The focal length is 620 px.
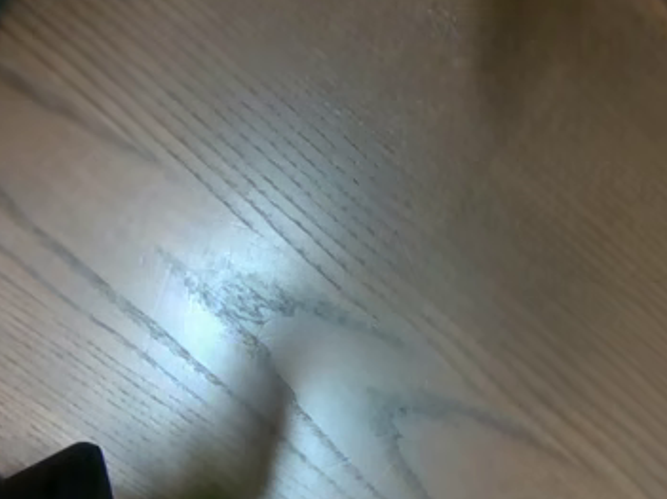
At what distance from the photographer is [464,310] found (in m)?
0.293

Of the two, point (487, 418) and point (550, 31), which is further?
point (487, 418)

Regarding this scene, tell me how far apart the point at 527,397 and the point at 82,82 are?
256mm

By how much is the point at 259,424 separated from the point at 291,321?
0.196ft

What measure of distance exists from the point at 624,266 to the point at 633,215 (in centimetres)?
2.5

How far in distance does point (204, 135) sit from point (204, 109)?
0.012 m

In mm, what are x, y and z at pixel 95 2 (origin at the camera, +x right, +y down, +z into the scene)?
(-101, -106, 279)

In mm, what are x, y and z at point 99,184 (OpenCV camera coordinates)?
(-107, -30, 300)

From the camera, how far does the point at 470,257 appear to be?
285mm

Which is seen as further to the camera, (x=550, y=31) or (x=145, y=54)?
(x=145, y=54)

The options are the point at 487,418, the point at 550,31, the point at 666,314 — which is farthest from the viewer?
the point at 487,418

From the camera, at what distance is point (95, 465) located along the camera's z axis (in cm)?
9.7

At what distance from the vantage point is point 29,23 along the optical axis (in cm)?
28.5

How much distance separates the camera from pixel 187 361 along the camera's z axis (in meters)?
0.317

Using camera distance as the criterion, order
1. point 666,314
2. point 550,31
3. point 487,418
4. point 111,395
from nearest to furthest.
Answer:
point 550,31
point 666,314
point 487,418
point 111,395

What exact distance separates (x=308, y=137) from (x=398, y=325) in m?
0.098

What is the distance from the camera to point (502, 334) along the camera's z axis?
0.962 ft

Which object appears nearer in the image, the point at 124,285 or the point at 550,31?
the point at 550,31

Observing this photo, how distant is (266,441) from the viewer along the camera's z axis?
324 mm

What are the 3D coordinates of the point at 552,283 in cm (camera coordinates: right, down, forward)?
(10.4, 1.6, 28.4)

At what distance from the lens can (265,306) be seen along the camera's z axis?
0.305 metres

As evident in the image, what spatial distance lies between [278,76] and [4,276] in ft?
0.548

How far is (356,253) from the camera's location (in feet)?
0.958
